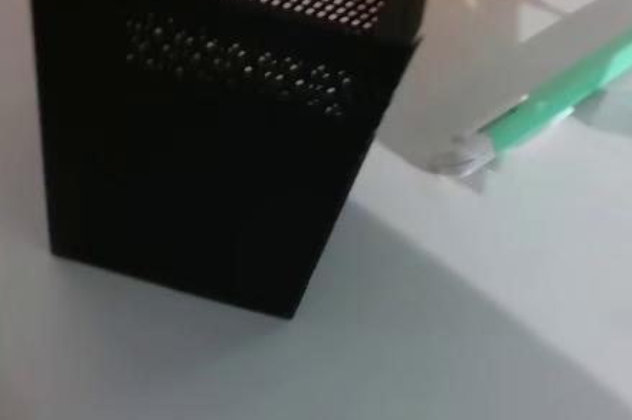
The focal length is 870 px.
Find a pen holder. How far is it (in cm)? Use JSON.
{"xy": [233, 89], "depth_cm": 17.3}
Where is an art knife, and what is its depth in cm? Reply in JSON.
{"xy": [578, 89], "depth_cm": 28.4}
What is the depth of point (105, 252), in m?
0.238
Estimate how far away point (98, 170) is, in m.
0.206
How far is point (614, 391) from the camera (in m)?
0.242
